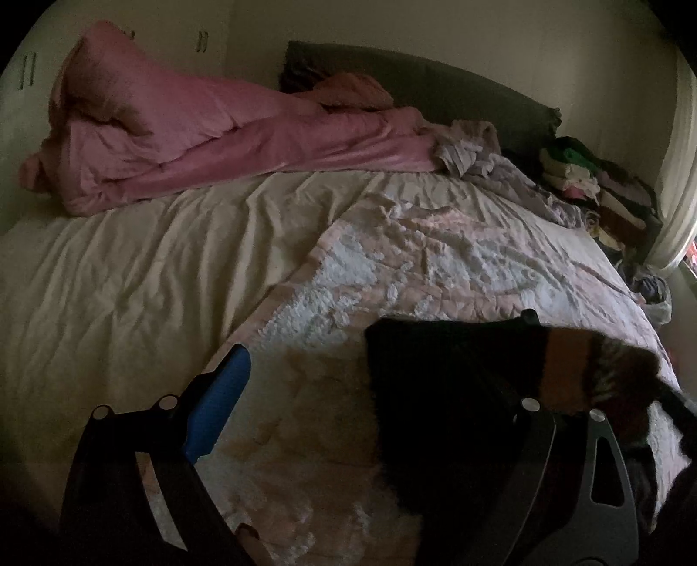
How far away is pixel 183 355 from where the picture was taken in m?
0.206

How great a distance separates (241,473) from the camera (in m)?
0.140

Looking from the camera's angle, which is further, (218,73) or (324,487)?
(218,73)

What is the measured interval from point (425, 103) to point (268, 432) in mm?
1897

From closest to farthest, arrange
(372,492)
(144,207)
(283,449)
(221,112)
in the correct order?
(372,492), (283,449), (144,207), (221,112)

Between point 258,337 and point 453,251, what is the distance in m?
0.330

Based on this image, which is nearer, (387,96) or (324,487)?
(324,487)

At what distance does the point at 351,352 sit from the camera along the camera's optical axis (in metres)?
0.240

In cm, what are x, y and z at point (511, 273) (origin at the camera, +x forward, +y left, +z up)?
(40.3, -28.1, 0.9)

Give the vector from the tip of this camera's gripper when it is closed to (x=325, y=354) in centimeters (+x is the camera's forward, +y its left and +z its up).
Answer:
(10.5, 2.0, -3.4)

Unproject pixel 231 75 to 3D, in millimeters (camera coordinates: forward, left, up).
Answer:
(1761, 1070, 1860)

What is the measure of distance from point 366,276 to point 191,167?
1.537ft

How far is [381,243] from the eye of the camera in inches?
15.81

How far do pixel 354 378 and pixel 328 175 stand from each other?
54.4 centimetres

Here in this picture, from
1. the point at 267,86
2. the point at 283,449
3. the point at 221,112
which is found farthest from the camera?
the point at 267,86

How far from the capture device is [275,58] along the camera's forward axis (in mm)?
1573

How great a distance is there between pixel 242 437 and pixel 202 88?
0.631 meters

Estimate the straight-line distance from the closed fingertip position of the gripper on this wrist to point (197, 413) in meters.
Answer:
0.080

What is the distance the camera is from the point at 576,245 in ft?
2.179

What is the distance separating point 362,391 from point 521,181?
0.998 m

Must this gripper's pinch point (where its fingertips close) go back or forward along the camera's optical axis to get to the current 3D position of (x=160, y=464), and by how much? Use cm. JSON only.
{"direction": "back", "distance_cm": 8.8}

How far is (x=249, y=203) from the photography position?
461mm

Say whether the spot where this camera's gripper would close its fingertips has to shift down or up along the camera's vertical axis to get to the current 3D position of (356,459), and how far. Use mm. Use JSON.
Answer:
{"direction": "down", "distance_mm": 98}

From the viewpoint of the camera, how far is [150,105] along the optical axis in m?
0.311

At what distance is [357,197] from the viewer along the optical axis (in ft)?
1.801

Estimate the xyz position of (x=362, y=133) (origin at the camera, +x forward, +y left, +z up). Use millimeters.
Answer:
(733, -45, 442)

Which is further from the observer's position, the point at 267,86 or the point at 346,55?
the point at 267,86
